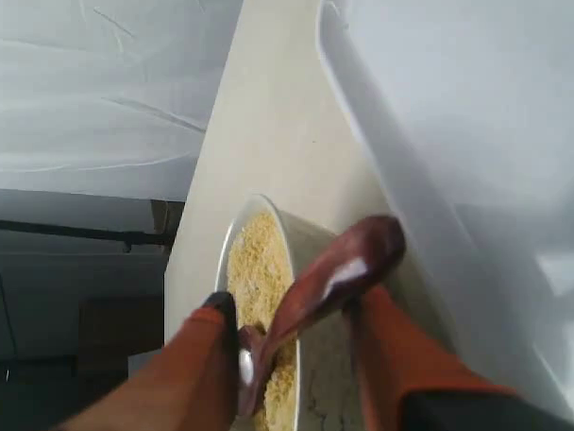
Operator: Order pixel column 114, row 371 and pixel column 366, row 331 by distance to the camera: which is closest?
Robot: pixel column 366, row 331
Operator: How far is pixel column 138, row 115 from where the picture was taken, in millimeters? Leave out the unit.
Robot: 733
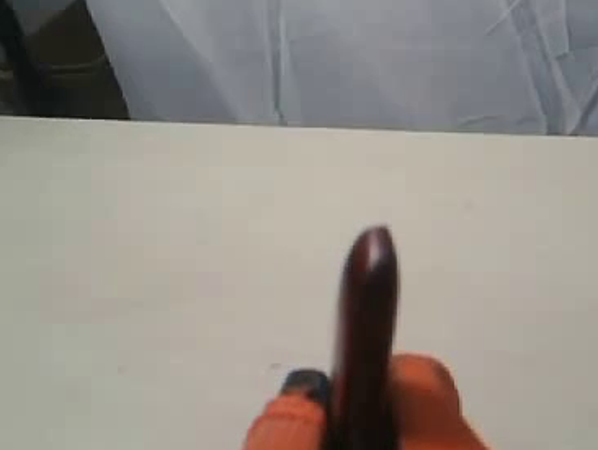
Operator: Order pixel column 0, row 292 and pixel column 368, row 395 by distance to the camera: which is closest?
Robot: pixel column 368, row 395
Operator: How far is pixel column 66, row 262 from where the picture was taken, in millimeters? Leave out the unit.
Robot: 517
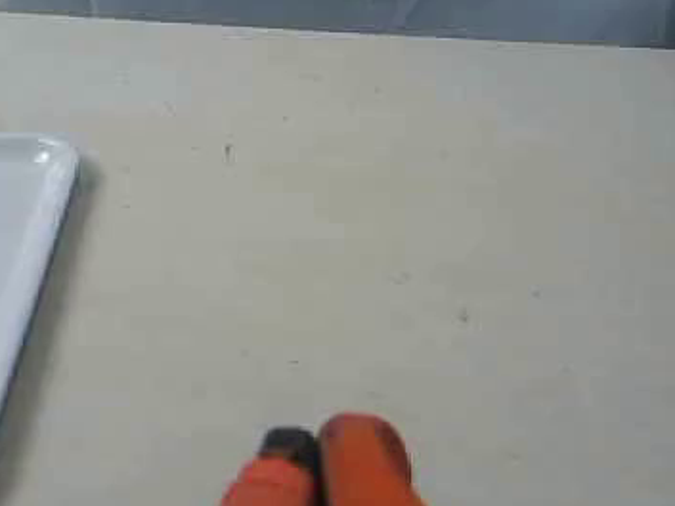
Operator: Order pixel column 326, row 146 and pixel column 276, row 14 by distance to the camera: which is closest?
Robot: pixel column 326, row 146
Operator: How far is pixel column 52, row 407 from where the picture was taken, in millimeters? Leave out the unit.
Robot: 363
